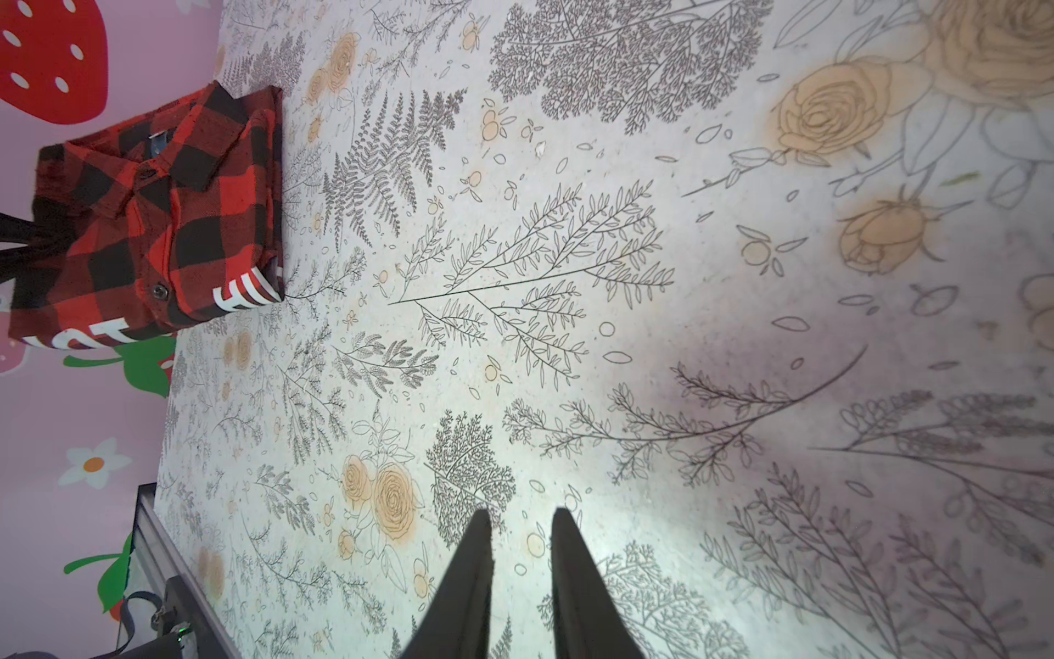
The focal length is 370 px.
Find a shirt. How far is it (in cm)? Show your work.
Location: (162, 190)
Opposite edges: (144, 113), (146, 338)
Apparent size = sqrt((146 - 144)**2 + (338 - 113)**2) = 225 px
Physical size ~ 22.5 cm
Distance from the camera = focal length * physical size / apparent size = 370 * 22.5 / 225 = 37.0 cm
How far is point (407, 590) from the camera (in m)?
0.201
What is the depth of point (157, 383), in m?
0.543
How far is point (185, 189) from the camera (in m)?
0.359
